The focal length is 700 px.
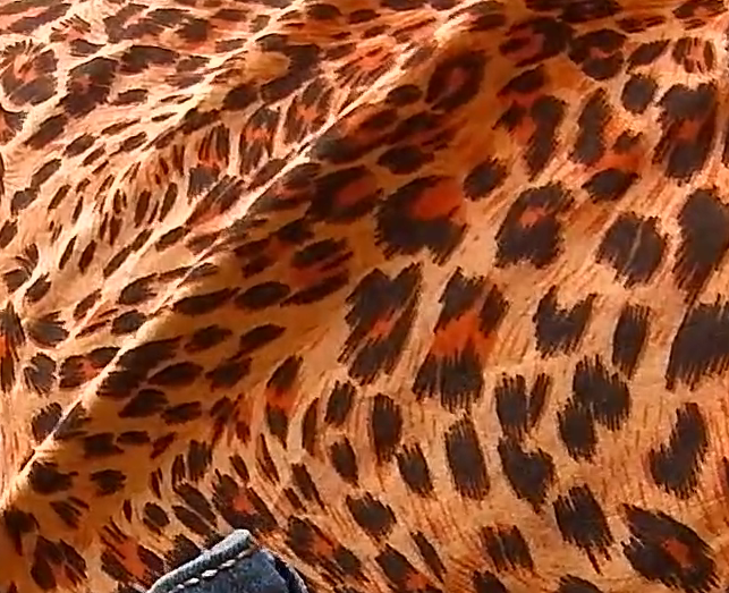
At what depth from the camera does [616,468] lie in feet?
0.351

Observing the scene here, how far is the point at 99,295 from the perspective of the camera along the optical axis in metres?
0.146

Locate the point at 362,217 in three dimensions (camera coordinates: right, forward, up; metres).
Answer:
(0.000, 0.137, 0.016)

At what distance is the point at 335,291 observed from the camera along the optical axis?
5.37 inches

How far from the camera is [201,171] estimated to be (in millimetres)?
148

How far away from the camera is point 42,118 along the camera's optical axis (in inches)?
6.67

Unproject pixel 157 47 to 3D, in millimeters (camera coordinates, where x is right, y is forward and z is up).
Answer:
(-50, 166, 67)

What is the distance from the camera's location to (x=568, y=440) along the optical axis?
0.363ft

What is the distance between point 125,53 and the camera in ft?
0.552

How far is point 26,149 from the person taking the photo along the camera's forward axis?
0.168 meters

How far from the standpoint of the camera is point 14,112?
0.173 m
